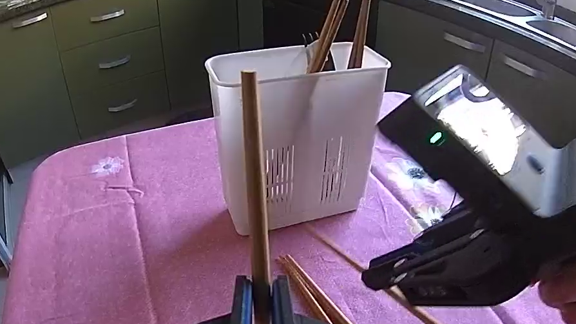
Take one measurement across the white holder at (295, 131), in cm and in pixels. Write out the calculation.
Real span ~ 16.1 cm
Edge pixels: (295, 46), (319, 218)
Apparent span = sqrt((319 - 295)**2 + (218 - 46)**2) = 174 px
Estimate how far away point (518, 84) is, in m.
0.77
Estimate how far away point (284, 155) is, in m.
0.32
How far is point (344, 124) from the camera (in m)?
0.32
